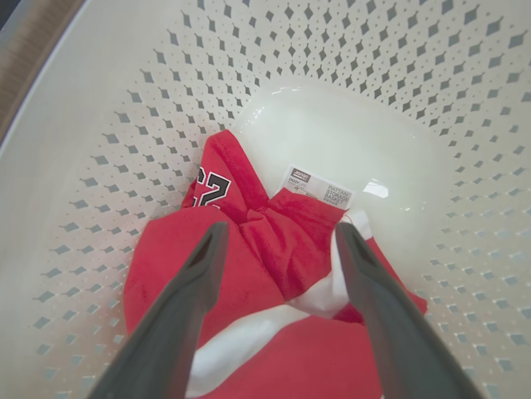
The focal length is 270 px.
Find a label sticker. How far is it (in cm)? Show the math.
Location: (318, 189)
Endpoints: (283, 178), (349, 205)
Apparent span = sqrt((349 - 283)^2 + (205 - 178)^2) = 71 px
Real span: about 6.1 cm
Depth = focal length * real span / apparent span = 270 * 6.1 / 71 = 23.2 cm
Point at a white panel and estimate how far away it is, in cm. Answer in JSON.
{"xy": [244, 338], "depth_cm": 15.9}
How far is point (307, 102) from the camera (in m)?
0.221
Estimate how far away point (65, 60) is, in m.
0.110
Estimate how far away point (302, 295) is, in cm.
19.3
